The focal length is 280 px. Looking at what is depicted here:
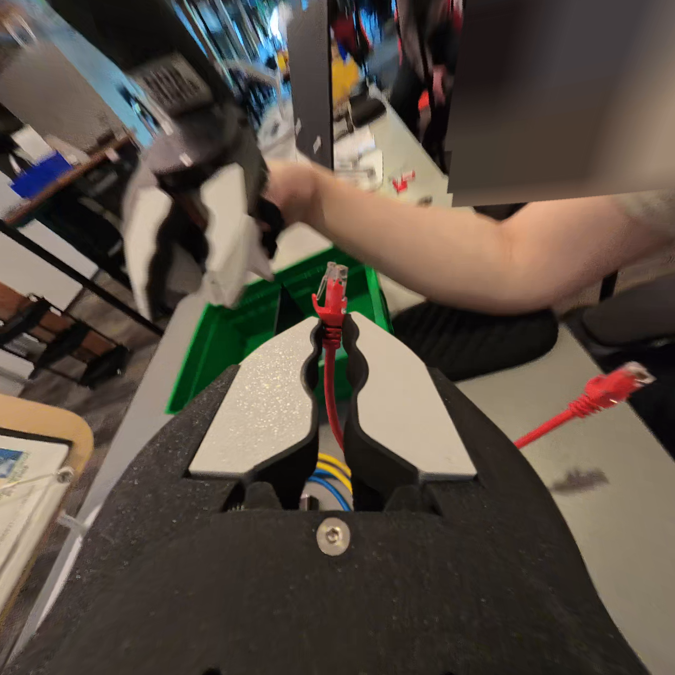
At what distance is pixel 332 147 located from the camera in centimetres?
58.9

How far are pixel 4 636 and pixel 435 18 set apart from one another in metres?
3.508

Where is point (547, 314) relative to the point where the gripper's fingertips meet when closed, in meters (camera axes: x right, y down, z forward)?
(0.232, -0.016, 0.167)

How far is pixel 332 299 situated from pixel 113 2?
0.178 m

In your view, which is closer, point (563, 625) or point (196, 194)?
point (563, 625)

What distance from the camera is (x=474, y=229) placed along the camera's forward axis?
0.946 feet

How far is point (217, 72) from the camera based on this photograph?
0.194m

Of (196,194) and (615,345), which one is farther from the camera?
(615,345)

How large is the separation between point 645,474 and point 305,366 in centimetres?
29.5

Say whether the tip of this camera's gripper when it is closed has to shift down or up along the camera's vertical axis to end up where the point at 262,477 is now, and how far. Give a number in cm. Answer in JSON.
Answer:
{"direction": "down", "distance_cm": 4.0}

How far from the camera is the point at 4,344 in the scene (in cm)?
187.8

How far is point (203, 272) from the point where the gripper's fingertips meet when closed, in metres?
0.145

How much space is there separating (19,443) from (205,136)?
37.3cm

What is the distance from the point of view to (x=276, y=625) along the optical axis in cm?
4.0

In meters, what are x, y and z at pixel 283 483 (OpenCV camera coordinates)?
(-0.013, 0.036, 0.070)

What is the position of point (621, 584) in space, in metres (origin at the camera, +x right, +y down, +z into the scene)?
(0.194, 0.169, 0.193)

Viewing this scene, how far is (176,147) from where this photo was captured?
0.193m

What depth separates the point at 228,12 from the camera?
4756mm

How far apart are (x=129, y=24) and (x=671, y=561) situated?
1.497ft

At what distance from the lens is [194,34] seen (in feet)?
13.852

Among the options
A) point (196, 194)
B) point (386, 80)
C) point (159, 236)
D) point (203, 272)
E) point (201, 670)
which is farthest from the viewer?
point (386, 80)

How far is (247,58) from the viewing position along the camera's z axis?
4.997 meters

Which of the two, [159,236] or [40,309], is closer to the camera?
[159,236]

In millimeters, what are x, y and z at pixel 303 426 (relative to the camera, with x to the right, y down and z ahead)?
(-9, 23, 73)

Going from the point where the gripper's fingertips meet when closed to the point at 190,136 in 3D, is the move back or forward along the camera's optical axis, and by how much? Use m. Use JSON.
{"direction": "forward", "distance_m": 0.050}

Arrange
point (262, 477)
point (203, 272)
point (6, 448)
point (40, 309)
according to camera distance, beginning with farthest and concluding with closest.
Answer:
point (40, 309), point (6, 448), point (203, 272), point (262, 477)

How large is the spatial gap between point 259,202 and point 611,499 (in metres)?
0.338
